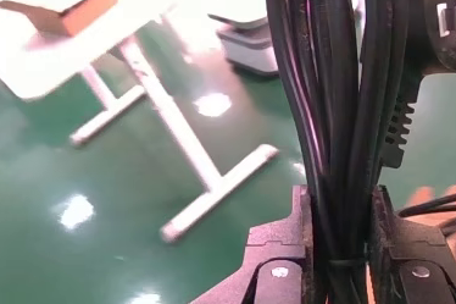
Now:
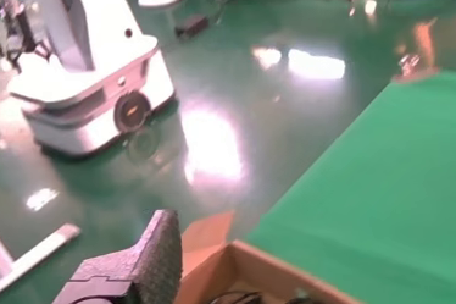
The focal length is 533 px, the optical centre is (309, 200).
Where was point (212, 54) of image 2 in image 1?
out of view
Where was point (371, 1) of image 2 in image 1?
out of view
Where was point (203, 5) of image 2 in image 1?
out of view
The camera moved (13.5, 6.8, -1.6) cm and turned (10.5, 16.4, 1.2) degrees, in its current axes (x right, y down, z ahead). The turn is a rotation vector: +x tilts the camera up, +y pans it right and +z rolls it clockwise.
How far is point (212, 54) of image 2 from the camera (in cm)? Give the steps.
Match in image 1: out of view, so can't triangulate
Depth by eye ≈ 289.8 cm
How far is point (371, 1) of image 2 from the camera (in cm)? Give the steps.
Match in image 1: out of view, so can't triangulate
Depth by eye ≈ 312.4 cm
